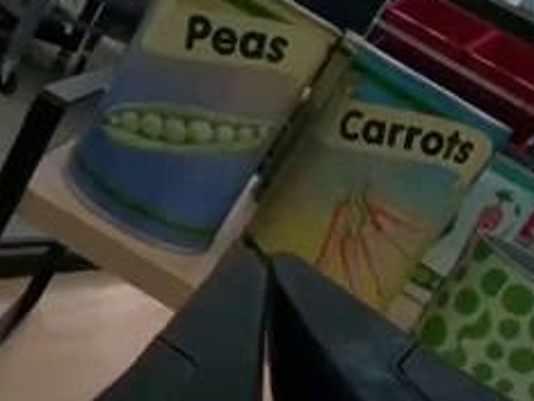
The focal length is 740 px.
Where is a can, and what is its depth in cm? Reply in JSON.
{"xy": [231, 44], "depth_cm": 25.8}
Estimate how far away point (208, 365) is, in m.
0.069
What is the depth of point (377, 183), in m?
0.270
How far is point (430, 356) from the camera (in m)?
0.072
